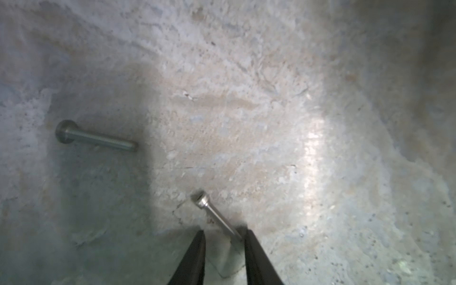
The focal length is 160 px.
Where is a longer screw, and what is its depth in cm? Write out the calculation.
Position in the image: (203, 203)
Endpoints: (198, 195), (233, 237)
Size in pixels = √((233 - 198)² + (237 - 195)²) = 55 px
True size ≈ 3.3 cm
Distance from the camera = focal length · true size / size in pixels = 160 · 3.3 / 55 = 9.6 cm
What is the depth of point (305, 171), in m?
0.092
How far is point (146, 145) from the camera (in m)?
0.091
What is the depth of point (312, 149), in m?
0.089
